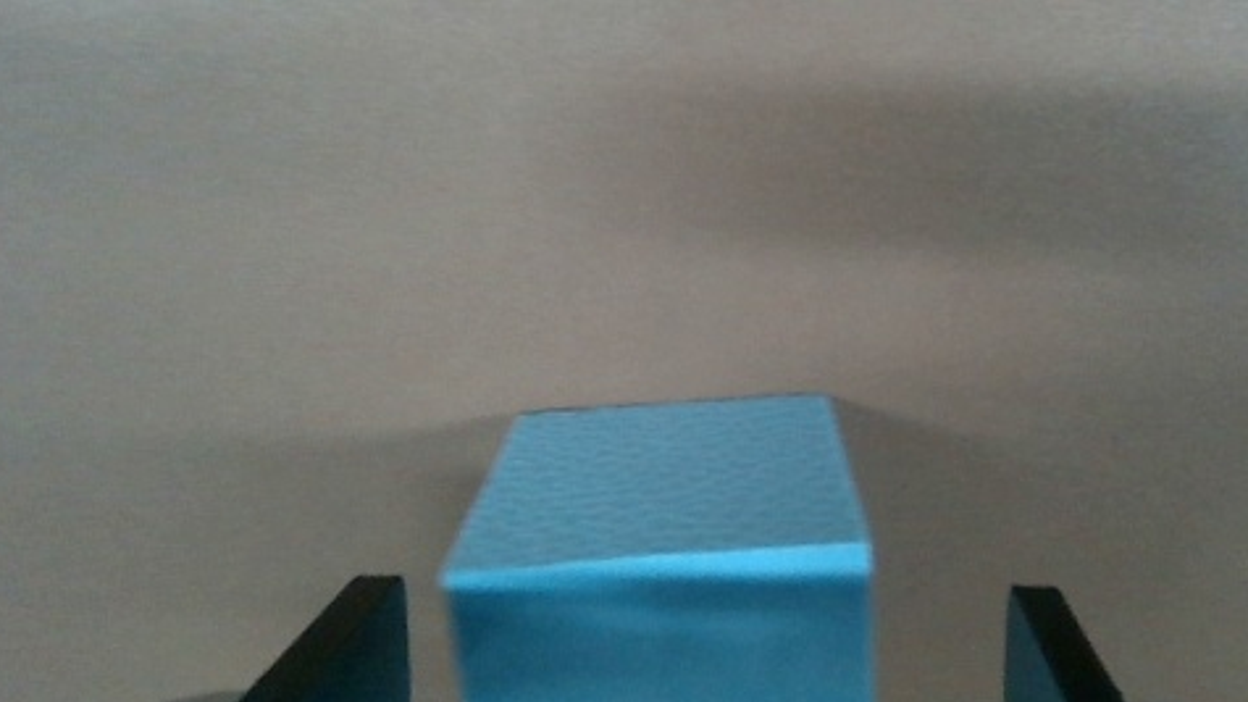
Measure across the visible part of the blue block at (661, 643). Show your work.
Actual size ≈ 5.6 cm
Edges: (455, 649), (872, 637)
Apparent size = √((872 - 455)² + (649 - 637)²) = 417 px
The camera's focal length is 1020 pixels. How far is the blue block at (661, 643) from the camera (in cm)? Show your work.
Depth = focal length · actual size / apparent size = 1020 · 5.6 / 417 = 13.7 cm
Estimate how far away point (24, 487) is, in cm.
19.6
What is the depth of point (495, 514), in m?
0.152
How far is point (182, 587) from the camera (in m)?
0.202
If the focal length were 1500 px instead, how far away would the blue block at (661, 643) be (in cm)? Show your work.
Depth = focal length · actual size / apparent size = 1500 · 5.6 / 417 = 20.1 cm
